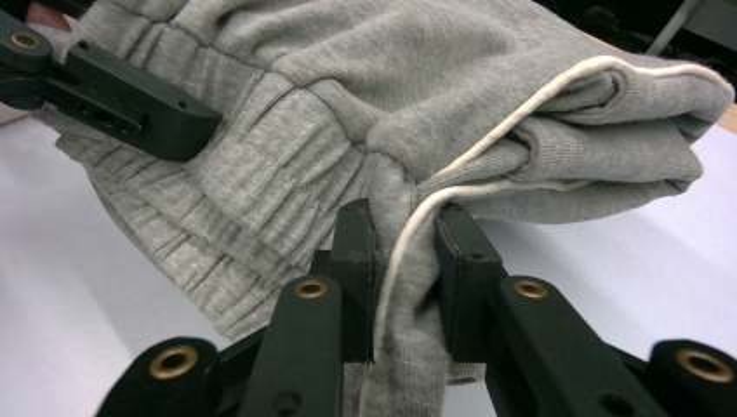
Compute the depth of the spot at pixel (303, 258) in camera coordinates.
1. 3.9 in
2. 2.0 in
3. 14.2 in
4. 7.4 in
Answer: 1. 3.9 in
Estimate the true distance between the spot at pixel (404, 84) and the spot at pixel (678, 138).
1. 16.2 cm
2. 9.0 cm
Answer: 2. 9.0 cm
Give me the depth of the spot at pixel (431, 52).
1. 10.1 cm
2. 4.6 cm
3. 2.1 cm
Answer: 1. 10.1 cm
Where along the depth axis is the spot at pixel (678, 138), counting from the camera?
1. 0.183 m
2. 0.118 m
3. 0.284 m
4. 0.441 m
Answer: 2. 0.118 m
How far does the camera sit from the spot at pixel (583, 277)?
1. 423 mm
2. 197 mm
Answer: 2. 197 mm
